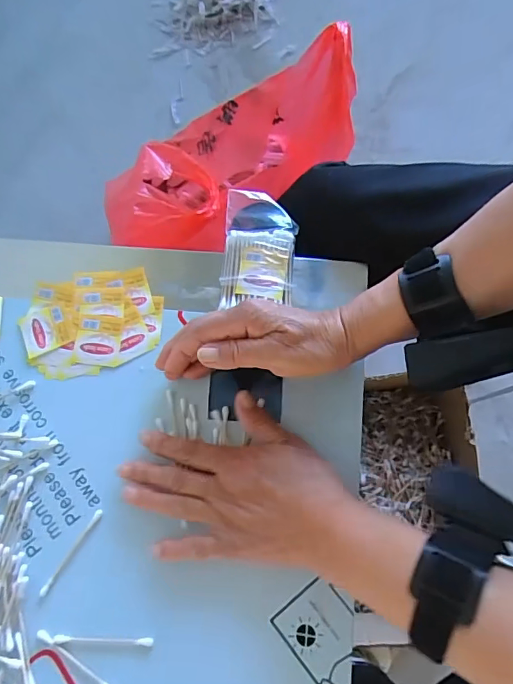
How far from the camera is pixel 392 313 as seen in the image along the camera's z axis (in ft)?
1.067

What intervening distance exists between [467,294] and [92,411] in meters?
0.302

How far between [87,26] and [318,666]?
135.9 centimetres

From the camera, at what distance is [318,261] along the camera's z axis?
42.0 cm

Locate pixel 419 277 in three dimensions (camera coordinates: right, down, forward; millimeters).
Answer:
(107, -43, 314)

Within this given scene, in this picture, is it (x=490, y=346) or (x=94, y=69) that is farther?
(x=94, y=69)

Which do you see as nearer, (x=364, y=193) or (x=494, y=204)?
(x=494, y=204)

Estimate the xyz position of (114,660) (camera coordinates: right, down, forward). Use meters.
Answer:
(-0.103, 0.230, 0.345)

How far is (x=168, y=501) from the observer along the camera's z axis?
1.167 feet

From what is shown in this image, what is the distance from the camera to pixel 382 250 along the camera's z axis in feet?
1.306

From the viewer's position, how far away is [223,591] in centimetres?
35.6

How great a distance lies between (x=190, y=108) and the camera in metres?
1.039

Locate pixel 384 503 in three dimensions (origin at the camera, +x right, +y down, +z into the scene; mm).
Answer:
(191, 241, 713)

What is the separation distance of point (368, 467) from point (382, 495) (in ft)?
0.148

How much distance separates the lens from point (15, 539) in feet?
1.211

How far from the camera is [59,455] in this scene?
1.273 feet

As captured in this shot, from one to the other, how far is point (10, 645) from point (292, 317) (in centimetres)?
31.3

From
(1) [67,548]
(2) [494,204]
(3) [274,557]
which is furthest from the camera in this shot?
(1) [67,548]

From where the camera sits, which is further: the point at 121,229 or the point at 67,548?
the point at 121,229

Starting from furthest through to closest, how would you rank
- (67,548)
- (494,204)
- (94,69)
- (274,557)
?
(94,69) → (67,548) → (274,557) → (494,204)

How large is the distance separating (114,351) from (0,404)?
0.342 feet

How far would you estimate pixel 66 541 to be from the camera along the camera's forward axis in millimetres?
370

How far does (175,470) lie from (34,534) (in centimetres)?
12.3
